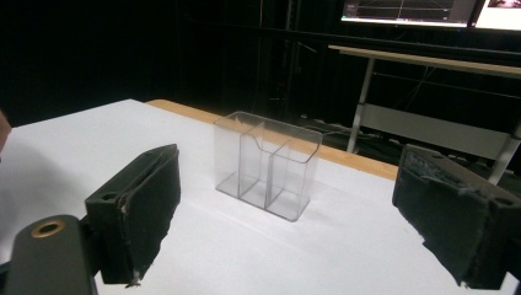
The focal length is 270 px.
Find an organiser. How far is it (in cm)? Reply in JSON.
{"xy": [257, 175], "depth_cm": 33.2}
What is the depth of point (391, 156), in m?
1.858
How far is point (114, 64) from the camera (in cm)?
130.6
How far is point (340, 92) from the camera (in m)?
2.121
